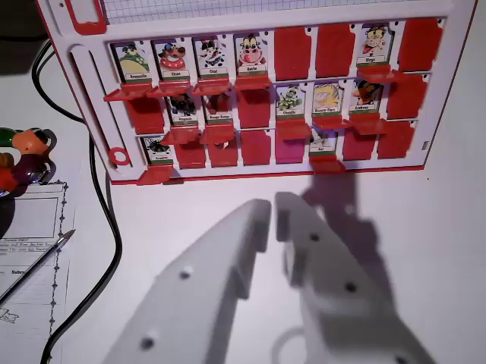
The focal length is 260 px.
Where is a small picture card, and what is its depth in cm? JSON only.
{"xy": [130, 60], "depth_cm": 20.8}
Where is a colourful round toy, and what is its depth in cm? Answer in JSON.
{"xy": [33, 142], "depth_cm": 27.3}
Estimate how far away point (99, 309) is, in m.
0.249
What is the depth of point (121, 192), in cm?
27.4
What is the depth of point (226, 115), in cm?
22.9
